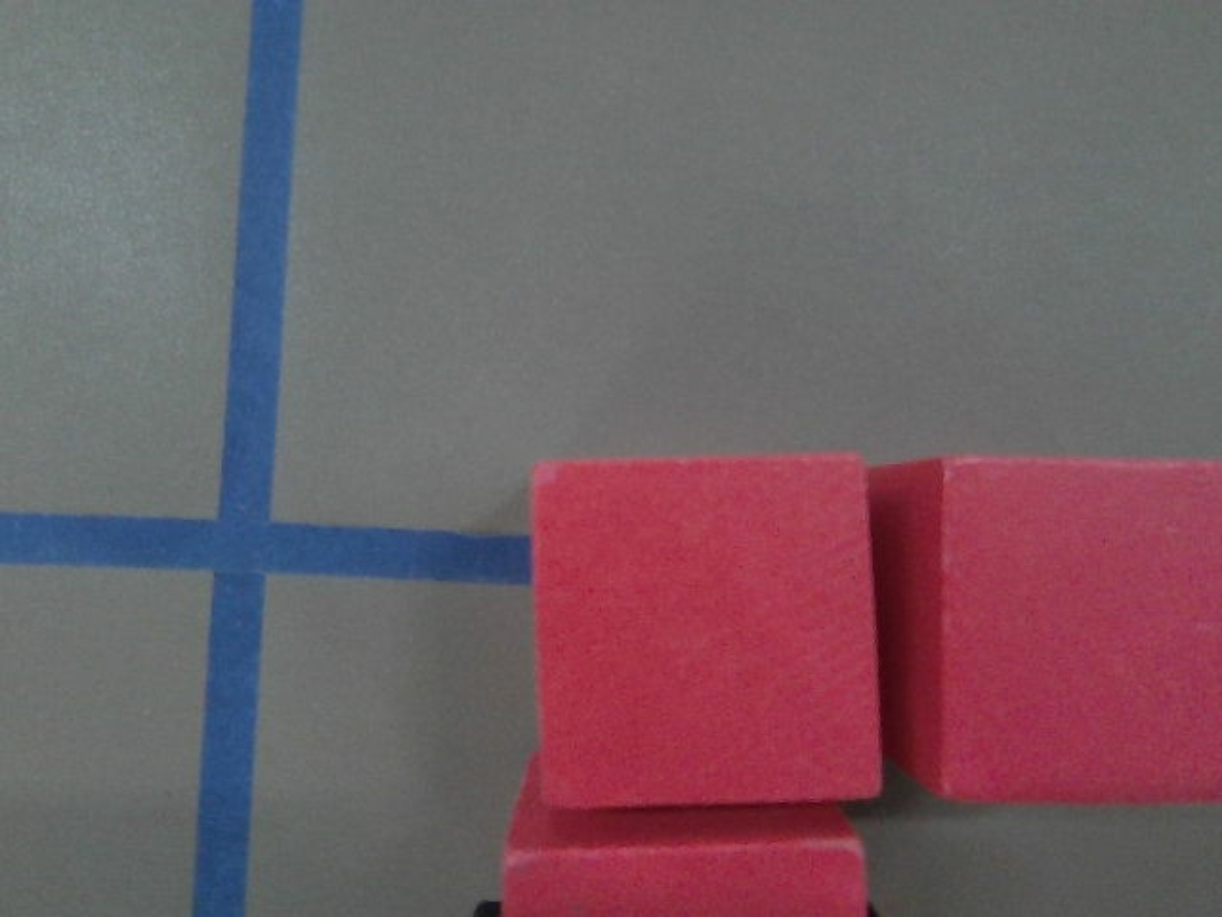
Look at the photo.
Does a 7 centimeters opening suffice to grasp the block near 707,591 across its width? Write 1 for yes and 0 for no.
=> 1
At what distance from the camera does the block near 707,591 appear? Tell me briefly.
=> 12.8 centimeters or so.
